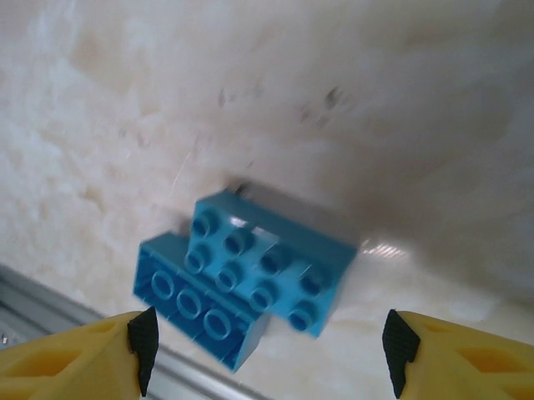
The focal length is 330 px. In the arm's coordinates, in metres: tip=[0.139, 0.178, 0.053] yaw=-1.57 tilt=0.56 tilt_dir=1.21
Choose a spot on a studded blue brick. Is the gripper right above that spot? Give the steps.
Studded blue brick: pixel (262, 257)
Where the gripper would land: (303, 290)
Gap right in the picture ≈ -0.016 m
Gap up in the picture ≈ 0.008 m
Picture right, in the arm's axes = (cos(yaw), sin(yaw)) = (cos(-1.57), sin(-1.57)) = (0.001, -1.000)
Picture up, in the arm's axes = (-sin(yaw), cos(yaw)) = (1.000, 0.001)
Move = gap right · picture right + gap up · picture up = -0.016 · (0.001, -1.000) + 0.008 · (1.000, 0.001) = (0.008, 0.016) m
Target = tip + move = (0.139, 0.178) + (0.008, 0.016) = (0.147, 0.194) m
Distance to move = √(0.008² + 0.016²) = 0.018 m
Lined up (within 0.02 m)? 0.018 < 0.02, so yes
